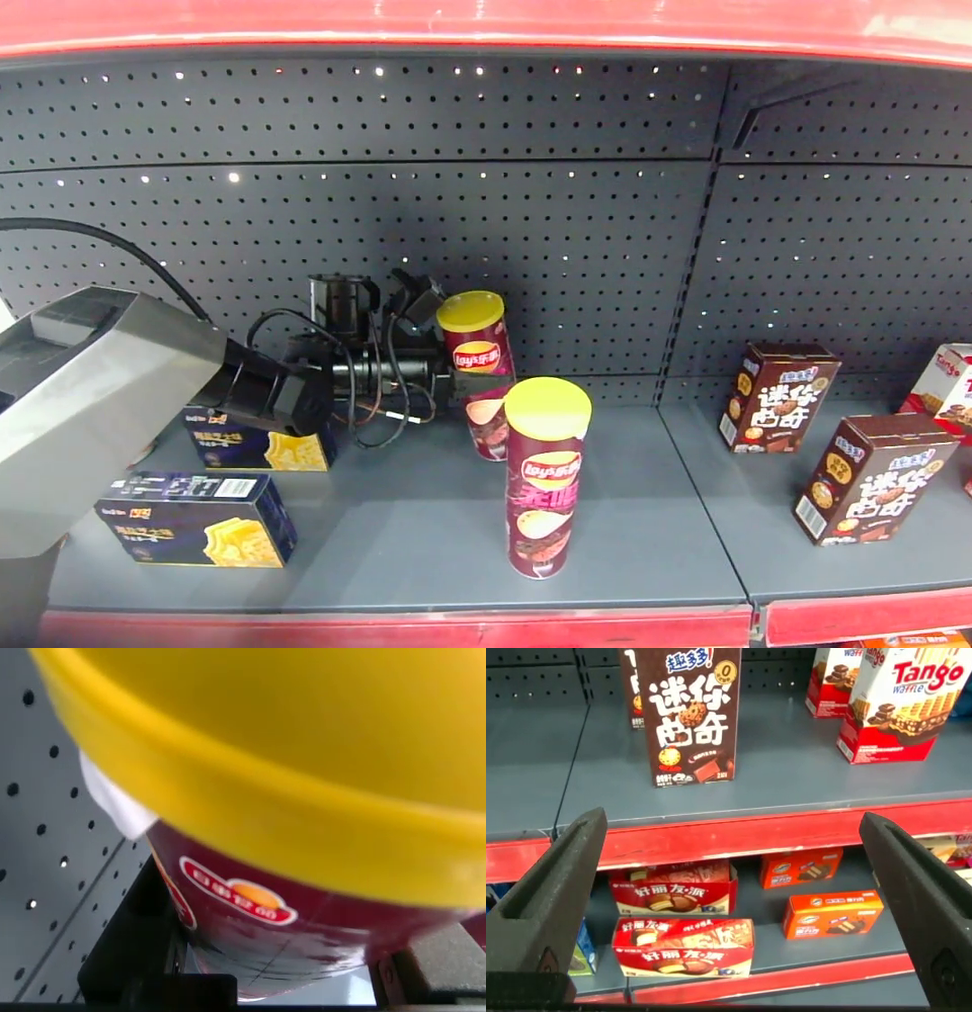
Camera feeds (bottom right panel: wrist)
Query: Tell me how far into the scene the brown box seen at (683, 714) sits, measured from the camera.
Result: It's roughly 12.0 in from the lens.
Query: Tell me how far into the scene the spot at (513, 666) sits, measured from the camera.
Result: It's roughly 17.7 in from the lens.
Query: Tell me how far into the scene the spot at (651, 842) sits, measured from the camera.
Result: It's roughly 12.7 in from the lens.
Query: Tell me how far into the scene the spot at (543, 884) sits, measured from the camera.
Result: It's roughly 3.2 in from the lens.
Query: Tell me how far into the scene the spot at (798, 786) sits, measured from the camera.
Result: It's roughly 15.2 in from the lens.
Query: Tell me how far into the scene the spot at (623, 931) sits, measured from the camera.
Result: It's roughly 21.8 in from the lens.
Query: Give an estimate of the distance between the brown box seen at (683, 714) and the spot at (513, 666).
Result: Close to 12.7 in.
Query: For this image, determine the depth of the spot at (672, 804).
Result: Roughly 13.4 in.
